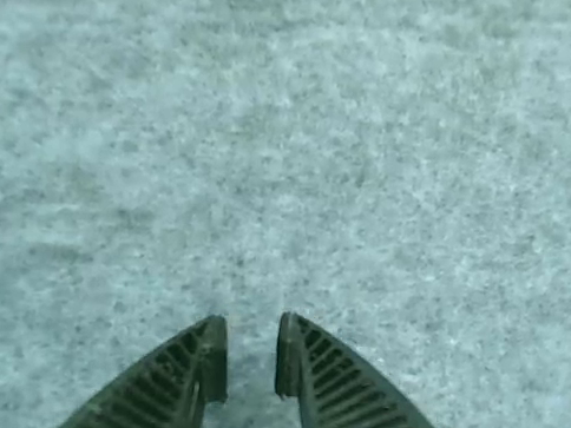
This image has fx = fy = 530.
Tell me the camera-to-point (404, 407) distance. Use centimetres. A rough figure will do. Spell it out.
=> Nine centimetres
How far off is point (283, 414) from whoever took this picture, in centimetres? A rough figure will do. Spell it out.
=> Sixteen centimetres
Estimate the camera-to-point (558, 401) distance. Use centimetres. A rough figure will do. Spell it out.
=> Eighteen centimetres
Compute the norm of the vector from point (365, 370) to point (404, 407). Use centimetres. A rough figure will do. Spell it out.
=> One centimetre
